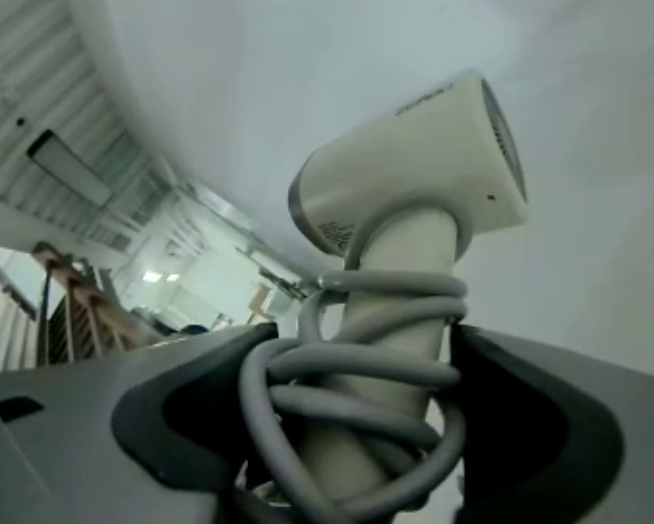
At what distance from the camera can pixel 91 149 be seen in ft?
7.202

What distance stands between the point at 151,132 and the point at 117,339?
5.358 feet

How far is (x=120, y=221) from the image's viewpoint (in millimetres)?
3363

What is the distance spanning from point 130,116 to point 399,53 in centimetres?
249.9

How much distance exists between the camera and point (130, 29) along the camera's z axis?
90.2 centimetres

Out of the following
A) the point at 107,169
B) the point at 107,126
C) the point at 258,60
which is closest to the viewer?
the point at 258,60

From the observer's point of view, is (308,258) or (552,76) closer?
(552,76)

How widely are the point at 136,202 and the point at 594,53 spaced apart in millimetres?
4419

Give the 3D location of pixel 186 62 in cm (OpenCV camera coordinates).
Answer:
(-58.5, -74.5, 92.7)

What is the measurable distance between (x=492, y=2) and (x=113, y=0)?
1.434 m

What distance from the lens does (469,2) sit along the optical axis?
0.320 m

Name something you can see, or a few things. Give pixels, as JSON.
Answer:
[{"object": "barrel", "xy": [422, 173]}]

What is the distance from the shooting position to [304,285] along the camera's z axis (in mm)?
4125

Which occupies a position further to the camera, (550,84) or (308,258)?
(308,258)

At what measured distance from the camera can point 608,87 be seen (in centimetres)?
30.3

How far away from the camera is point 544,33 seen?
29.6 cm

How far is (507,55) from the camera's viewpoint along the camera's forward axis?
0.367m

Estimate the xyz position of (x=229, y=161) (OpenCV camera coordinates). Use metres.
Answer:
(-0.594, -0.573, 1.635)
